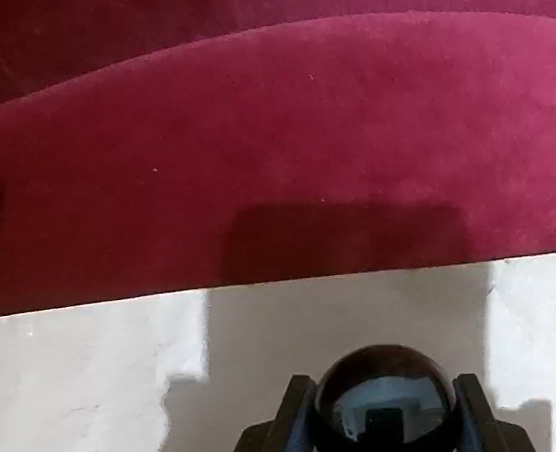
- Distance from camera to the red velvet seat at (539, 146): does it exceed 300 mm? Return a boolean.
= False
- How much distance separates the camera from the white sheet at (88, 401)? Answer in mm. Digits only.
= 155
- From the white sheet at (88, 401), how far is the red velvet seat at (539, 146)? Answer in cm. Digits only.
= 21.8
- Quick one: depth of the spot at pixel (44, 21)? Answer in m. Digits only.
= 0.248
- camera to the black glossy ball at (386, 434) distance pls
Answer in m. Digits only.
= 0.090
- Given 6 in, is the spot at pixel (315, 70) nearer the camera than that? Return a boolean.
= False
